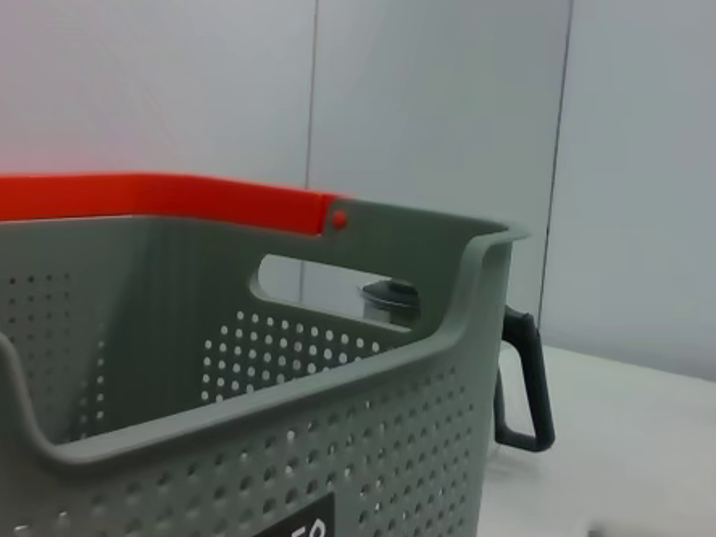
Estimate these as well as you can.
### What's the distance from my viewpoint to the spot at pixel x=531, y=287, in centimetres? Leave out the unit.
103.9

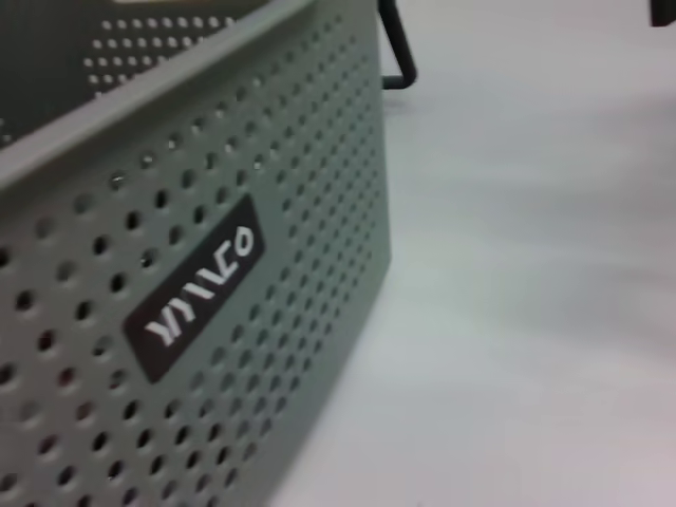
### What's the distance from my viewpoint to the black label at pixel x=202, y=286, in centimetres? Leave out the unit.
17.0

